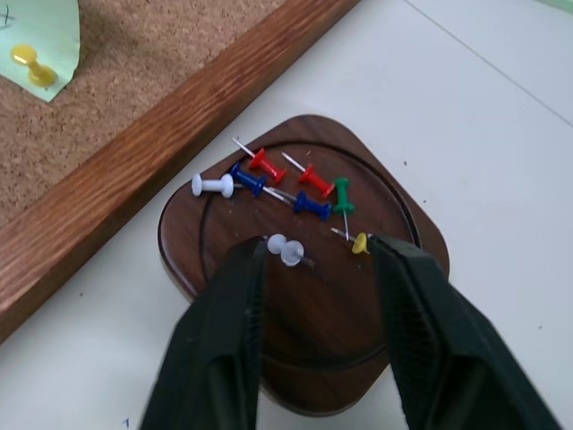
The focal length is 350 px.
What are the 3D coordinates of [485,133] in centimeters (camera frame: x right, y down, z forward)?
(11.2, -4.5, 19.3)

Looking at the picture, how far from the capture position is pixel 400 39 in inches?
7.71

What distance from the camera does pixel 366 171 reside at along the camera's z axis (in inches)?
5.66

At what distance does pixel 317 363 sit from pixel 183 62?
11.9 cm

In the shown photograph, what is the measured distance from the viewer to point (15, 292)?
3.54 inches

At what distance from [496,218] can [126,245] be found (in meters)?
0.167

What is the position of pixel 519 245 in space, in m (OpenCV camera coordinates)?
(0.116, 0.015, 0.170)

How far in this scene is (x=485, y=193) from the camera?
17.6 centimetres

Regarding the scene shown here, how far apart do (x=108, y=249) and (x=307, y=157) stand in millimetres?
78

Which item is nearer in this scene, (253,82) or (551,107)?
(253,82)

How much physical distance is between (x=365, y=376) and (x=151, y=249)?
8.2cm

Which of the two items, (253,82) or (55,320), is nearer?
(55,320)

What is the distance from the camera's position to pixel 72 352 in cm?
10.1

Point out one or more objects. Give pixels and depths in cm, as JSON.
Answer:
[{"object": "tray", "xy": [305, 357], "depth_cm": 11.2}]

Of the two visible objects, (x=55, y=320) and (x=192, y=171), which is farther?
(x=192, y=171)

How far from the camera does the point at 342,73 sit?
17.2 cm

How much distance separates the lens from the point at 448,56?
0.205 meters

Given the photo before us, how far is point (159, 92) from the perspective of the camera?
0.418 ft
